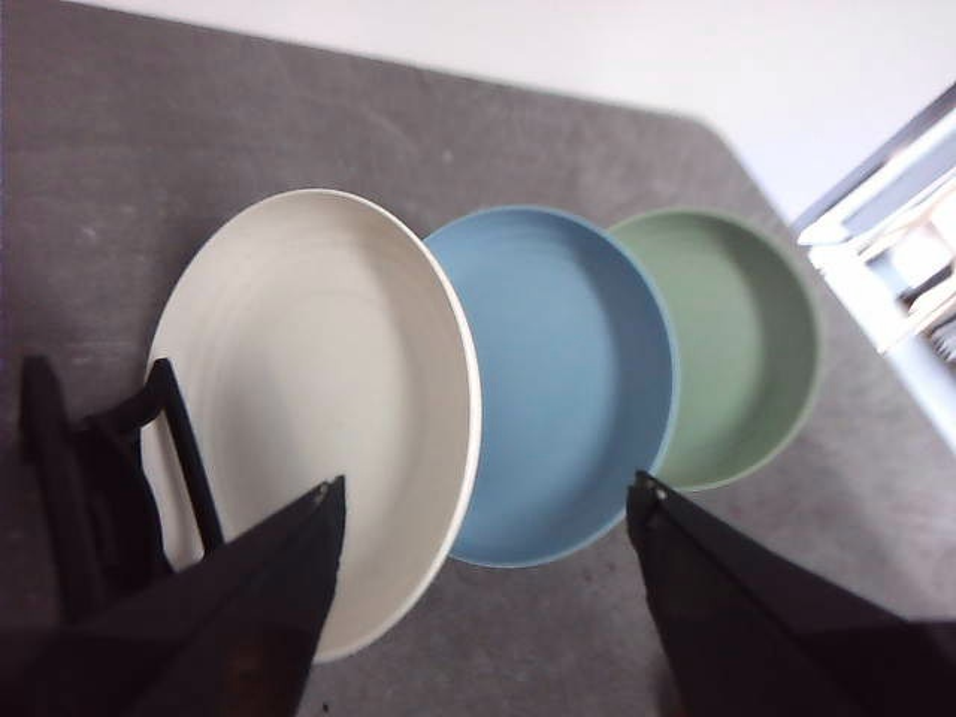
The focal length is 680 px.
> Is the gripper to the left of the yellow plate seen at column 315, row 398 in the image?
A) No
B) Yes
A
> Is the gripper to the left of the blue plate seen at column 560, row 372 in the image?
A) Yes
B) No
A
> depth of the yellow plate seen at column 315, row 398
A) 32.0 cm
B) 20.5 cm
A
> In the direction the gripper is pointing, how far off is the blue plate seen at column 560, row 372?
A) 5.9 cm
B) 24.3 cm
C) 12.0 cm
B
